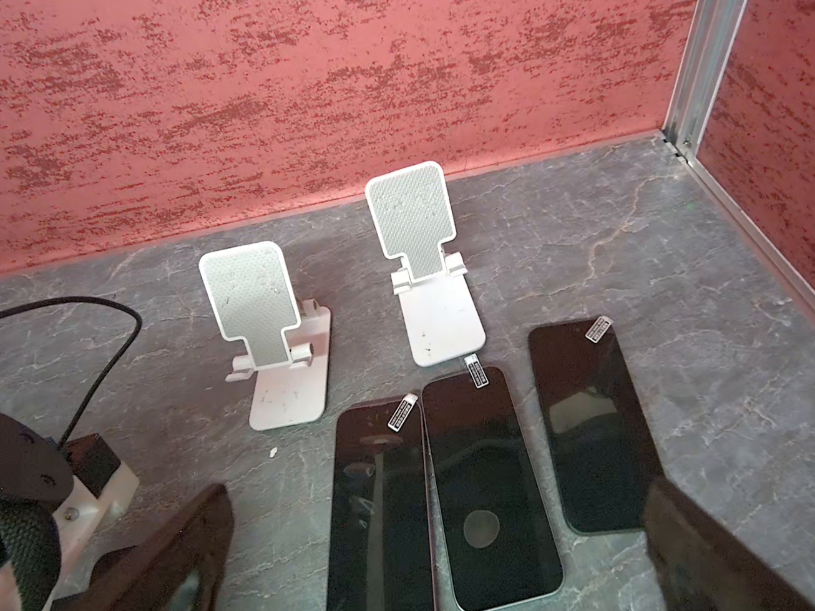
Work out how much the end effector should move sideways and vertically to point at the darker phone near column 382, row 550. A rough figure will do. Answer in a sentence.
Answer:
Along its own axes, the gripper should go toward the darker phone near column 382, row 550 by 34 millimeters left and 195 millimeters down.
How distant is the pale stand near column 283, row 331 from the gripper fingertips? A rough figure will do. Answer in a sentence.
Answer:
From the fingertips, the distance to the pale stand near column 283, row 331 comes to 274 millimeters.
Ignoring left-right and up-down, how far ahead of the fingers along the approach axis is the darker phone near column 382, row 550? A rough figure will do. Answer in a sentence.
Answer:
To be level with the darker phone near column 382, row 550, the gripper must still advance 112 millimeters.
